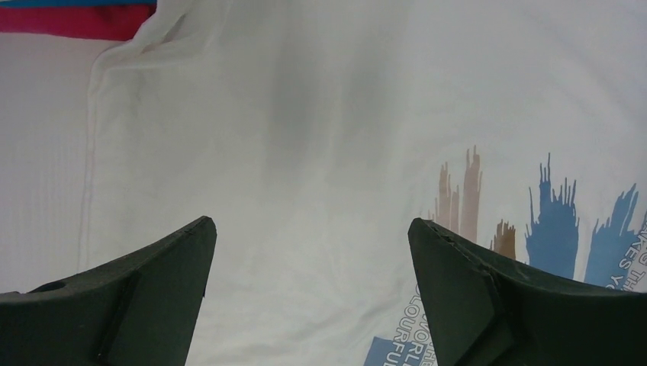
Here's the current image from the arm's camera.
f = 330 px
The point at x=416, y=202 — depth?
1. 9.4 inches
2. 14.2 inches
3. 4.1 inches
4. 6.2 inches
1

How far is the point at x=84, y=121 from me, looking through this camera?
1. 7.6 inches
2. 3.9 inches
1

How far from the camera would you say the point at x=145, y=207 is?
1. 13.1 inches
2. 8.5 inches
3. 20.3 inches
2

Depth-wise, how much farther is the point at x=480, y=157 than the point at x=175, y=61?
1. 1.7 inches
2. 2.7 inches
1

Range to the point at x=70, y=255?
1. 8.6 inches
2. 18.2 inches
1

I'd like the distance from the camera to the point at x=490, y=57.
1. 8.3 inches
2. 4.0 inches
1

